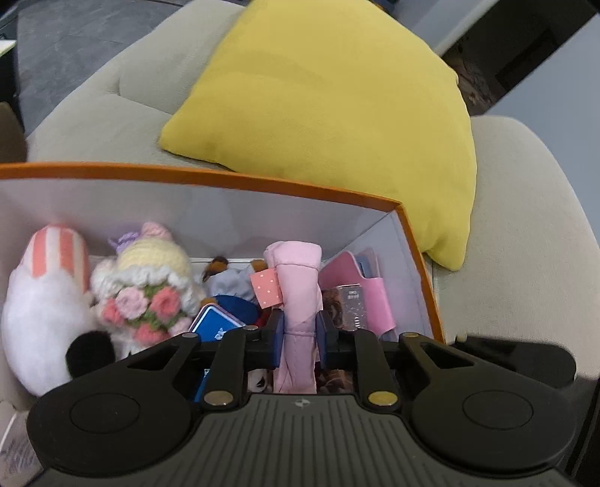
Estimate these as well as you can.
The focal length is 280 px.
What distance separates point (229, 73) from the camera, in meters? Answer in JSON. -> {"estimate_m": 0.229}
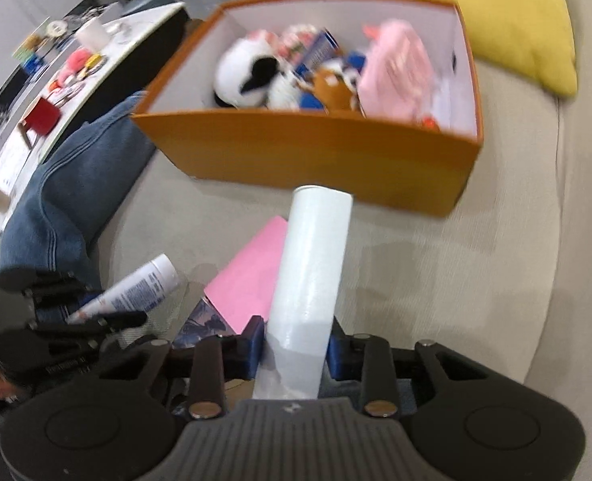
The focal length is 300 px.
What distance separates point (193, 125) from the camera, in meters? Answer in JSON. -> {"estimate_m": 0.243}
